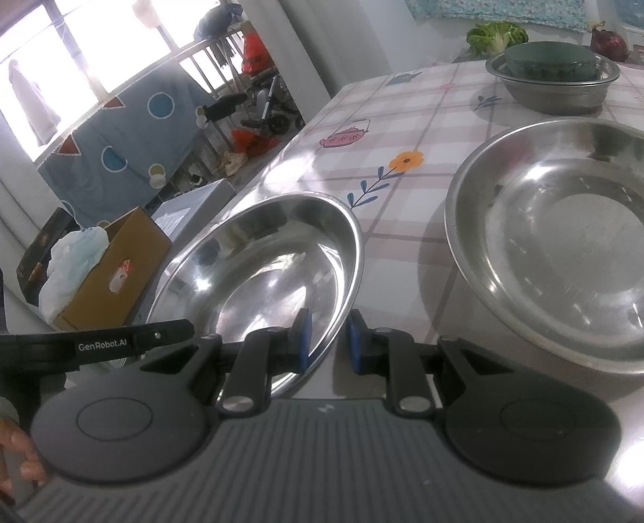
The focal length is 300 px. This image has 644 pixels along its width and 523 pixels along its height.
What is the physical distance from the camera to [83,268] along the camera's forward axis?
40.4cm

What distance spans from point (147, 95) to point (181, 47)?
70.9 cm

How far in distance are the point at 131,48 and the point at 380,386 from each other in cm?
290.5

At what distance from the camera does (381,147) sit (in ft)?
1.04

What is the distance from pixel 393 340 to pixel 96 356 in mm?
162

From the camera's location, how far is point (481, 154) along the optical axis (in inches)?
7.06

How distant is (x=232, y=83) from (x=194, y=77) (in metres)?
0.36

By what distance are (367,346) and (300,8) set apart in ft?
5.82

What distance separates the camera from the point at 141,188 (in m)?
1.89

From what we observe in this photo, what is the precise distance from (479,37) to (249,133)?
187.0 centimetres

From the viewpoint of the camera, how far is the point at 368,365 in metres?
0.09

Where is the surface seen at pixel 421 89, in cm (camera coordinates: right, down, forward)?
(14.4, -24.1, 40.1)

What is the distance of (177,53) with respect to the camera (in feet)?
6.56

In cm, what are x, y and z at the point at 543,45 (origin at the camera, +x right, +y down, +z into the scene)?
(25.9, -24.1, 22.6)

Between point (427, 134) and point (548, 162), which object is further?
point (427, 134)

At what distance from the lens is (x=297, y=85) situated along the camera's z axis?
1.49 m

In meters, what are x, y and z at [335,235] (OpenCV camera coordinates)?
(0.005, -0.006, 0.185)

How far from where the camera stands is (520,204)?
171 millimetres

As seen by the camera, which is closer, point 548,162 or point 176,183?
point 548,162

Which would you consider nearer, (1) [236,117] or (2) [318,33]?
(2) [318,33]

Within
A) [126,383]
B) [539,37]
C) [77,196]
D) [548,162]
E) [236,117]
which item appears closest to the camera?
[126,383]

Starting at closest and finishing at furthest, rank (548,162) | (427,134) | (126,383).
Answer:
(126,383), (548,162), (427,134)

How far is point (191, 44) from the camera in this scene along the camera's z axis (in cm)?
202.7
